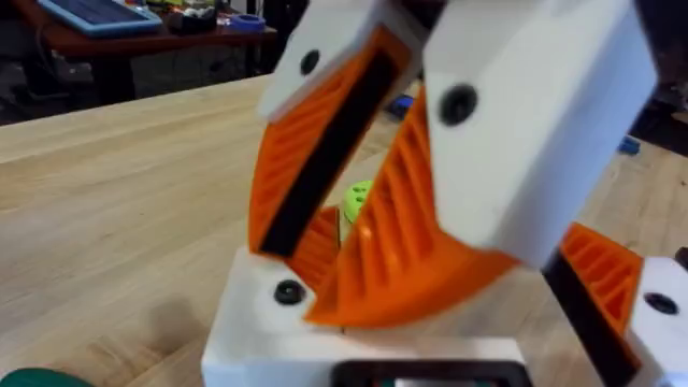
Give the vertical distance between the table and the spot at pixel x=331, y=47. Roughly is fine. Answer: ~24 centimeters
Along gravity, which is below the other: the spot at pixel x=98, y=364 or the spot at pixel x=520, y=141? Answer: the spot at pixel x=98, y=364
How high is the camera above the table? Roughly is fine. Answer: ~27 centimeters
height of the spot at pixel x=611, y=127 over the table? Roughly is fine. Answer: ~25 centimeters
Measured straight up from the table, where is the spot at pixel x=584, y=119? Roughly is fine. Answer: ~25 centimeters
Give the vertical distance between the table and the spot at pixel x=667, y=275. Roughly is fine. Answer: ~21 centimeters
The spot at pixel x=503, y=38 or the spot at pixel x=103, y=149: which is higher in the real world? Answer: the spot at pixel x=503, y=38
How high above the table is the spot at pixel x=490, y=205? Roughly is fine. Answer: ~24 centimeters
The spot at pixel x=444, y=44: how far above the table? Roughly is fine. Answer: ~25 centimeters
